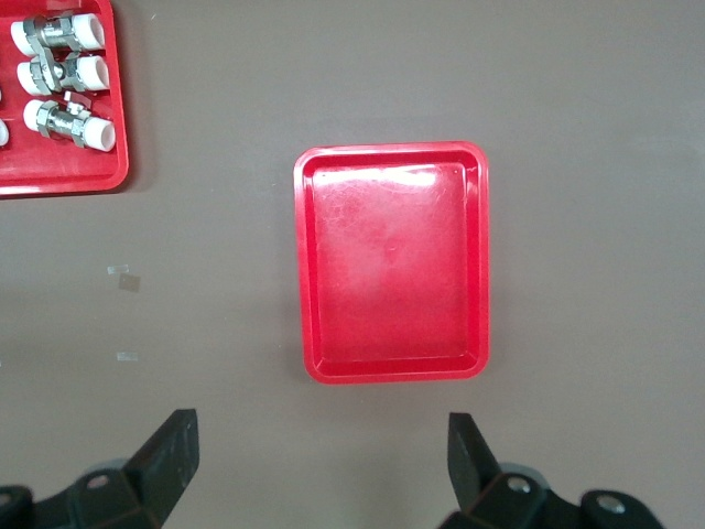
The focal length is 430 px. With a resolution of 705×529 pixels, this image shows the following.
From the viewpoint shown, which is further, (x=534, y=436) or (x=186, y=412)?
(x=534, y=436)

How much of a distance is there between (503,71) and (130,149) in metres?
0.536

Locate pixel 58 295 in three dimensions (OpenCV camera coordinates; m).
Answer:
(-0.439, 0.044, 0.625)

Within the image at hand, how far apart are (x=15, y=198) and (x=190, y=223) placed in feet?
0.829

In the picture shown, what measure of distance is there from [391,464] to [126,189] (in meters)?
0.570

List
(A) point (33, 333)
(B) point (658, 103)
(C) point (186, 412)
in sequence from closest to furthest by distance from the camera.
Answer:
(C) point (186, 412), (B) point (658, 103), (A) point (33, 333)

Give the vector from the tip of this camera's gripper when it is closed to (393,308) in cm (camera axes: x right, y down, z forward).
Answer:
(6.7, 0.2, 46.3)

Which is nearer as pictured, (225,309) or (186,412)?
(186,412)

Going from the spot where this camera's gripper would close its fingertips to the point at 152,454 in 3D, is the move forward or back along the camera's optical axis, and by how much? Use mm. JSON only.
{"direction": "back", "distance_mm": 45}

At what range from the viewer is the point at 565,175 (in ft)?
1.986

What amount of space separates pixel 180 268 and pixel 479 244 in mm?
431

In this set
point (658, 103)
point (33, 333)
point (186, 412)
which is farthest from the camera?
point (33, 333)

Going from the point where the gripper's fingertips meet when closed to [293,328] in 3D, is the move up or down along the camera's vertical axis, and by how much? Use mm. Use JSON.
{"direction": "down", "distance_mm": 33}

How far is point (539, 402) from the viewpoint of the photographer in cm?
64.5

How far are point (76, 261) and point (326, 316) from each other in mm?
375

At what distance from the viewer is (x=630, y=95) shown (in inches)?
23.32

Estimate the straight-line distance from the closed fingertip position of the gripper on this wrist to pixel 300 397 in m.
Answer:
0.505

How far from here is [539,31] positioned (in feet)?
1.909

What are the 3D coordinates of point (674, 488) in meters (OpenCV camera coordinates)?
(0.500, 0.348, 0.662)

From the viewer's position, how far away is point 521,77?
0.589m

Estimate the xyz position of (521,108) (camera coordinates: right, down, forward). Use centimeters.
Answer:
(23.3, -22.1, 59.4)

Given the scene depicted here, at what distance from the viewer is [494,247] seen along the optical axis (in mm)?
617

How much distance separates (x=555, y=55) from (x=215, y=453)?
76.6 centimetres

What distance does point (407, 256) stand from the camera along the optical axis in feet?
2.029

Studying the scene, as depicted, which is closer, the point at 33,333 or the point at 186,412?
the point at 186,412

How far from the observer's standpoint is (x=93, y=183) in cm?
58.3

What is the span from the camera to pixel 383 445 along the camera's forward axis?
653mm
